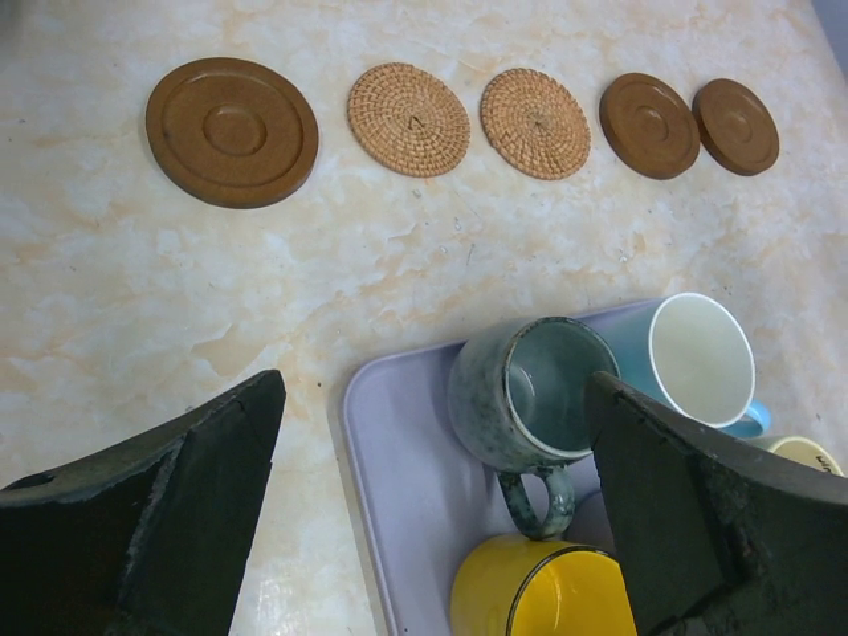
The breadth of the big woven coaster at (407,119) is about 0.10 meters.
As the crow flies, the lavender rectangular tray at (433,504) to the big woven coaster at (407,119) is 0.28 meters.
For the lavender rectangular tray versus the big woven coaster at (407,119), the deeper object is the big woven coaster.
